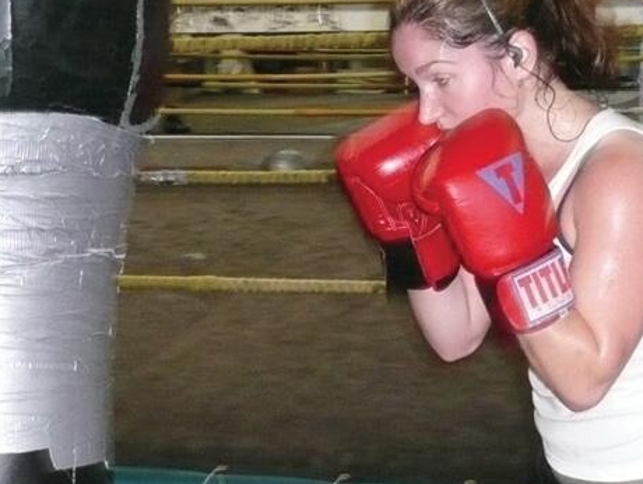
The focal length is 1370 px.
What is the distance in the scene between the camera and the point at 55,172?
4.81 ft

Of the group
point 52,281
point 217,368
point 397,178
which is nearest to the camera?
point 52,281

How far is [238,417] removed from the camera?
377cm

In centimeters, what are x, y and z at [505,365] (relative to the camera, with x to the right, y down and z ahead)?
(56, 38, 418)

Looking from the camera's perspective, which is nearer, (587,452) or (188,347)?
(587,452)

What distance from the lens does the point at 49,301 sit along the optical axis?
147 cm

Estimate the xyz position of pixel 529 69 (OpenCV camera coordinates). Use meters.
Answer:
(0.26, -0.21, 1.68)

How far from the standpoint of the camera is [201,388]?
4.05 meters

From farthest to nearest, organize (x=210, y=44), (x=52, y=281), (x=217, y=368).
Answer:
(x=210, y=44) → (x=217, y=368) → (x=52, y=281)

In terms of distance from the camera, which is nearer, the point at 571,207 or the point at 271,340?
the point at 571,207

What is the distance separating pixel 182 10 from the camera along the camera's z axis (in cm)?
610

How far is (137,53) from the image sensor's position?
1.55 m

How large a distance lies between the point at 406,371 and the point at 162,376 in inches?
29.1

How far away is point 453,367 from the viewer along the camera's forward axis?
4.15 meters

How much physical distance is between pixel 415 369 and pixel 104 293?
2.66 metres

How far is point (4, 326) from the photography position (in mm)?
1441

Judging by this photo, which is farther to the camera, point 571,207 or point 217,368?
point 217,368

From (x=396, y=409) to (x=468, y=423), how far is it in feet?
0.76

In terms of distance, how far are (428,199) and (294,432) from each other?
2096 mm

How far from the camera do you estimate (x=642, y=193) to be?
1547mm

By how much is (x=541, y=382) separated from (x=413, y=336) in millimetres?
2852

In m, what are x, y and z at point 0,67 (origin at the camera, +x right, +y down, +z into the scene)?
(-0.33, -0.18, 1.42)

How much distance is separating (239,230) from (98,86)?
15.7ft
